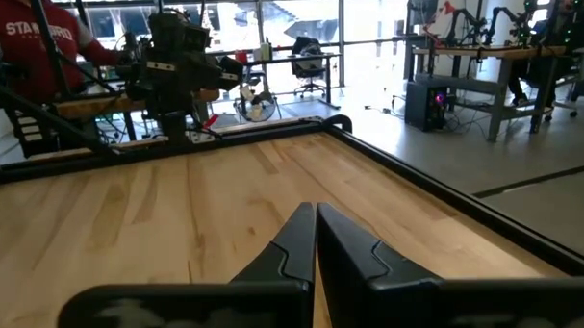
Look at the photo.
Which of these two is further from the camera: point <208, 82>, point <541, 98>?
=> point <541, 98>
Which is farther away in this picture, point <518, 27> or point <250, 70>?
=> point <250, 70>
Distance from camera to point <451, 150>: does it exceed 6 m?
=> no
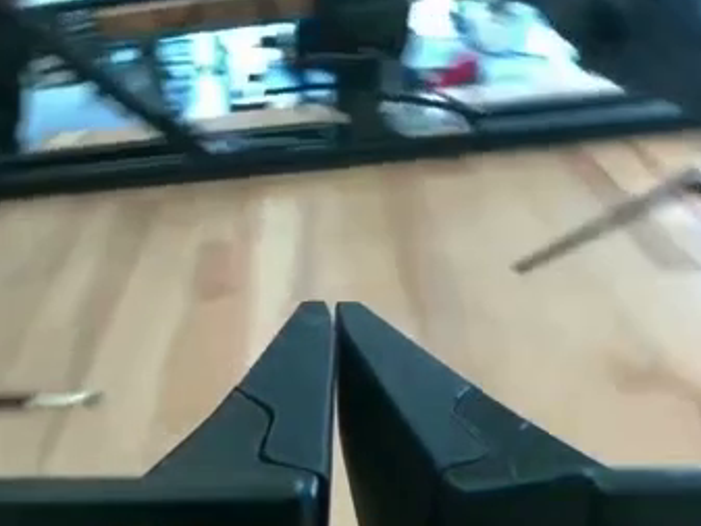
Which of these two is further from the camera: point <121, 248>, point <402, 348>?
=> point <121, 248>
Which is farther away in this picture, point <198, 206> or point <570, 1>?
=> point <198, 206>
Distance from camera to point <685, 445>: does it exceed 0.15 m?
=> yes
